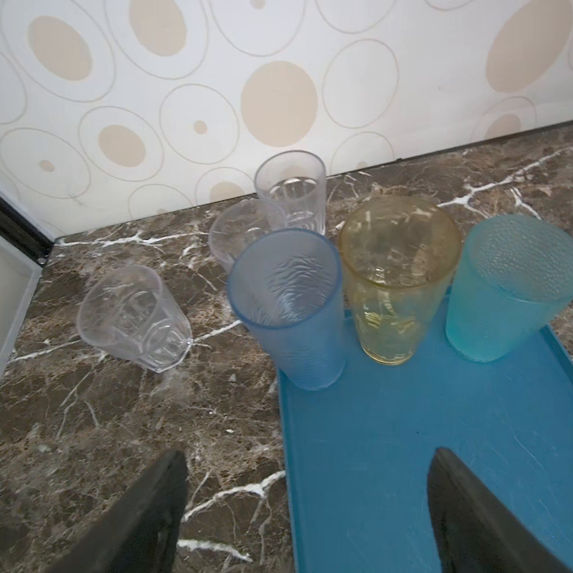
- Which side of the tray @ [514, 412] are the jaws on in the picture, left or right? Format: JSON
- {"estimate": "left"}
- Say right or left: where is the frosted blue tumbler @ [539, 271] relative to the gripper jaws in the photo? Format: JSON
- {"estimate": "right"}
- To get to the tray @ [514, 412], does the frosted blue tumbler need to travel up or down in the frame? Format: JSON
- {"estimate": "down"}
